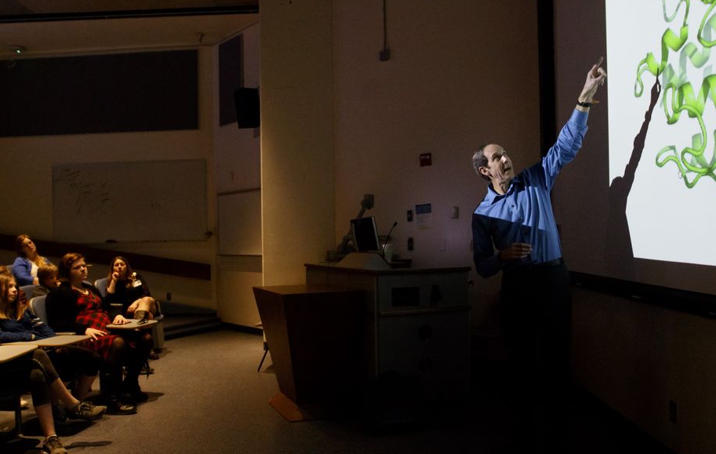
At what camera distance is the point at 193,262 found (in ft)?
26.9

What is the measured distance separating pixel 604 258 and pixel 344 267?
68.8 inches

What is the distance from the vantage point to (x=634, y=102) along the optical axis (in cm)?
286

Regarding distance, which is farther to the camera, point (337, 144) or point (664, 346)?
point (337, 144)

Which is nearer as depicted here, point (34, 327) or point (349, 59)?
point (34, 327)

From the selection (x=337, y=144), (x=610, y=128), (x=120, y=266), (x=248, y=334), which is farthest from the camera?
(x=248, y=334)

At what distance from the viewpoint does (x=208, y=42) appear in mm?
8078

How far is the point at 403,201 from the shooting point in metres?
5.54

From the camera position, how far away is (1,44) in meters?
8.09

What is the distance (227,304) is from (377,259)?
4.28 metres

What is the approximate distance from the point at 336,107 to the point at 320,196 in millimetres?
878

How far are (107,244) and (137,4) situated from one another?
3.30 m

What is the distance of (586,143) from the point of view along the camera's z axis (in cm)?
372

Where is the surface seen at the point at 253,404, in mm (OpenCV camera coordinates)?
(-743, 1269, 4267)

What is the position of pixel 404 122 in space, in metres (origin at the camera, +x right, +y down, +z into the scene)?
(0.43, -0.96, 5.51)

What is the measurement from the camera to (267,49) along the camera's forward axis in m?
5.85

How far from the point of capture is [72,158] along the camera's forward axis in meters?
8.44

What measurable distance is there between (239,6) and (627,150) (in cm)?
529

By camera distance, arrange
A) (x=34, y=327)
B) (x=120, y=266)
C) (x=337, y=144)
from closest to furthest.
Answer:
(x=34, y=327) < (x=120, y=266) < (x=337, y=144)

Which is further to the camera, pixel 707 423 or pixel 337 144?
pixel 337 144

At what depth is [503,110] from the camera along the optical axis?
516 cm

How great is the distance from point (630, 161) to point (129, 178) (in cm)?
703

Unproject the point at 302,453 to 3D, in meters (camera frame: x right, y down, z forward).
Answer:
(-0.30, 1.23, 3.25)
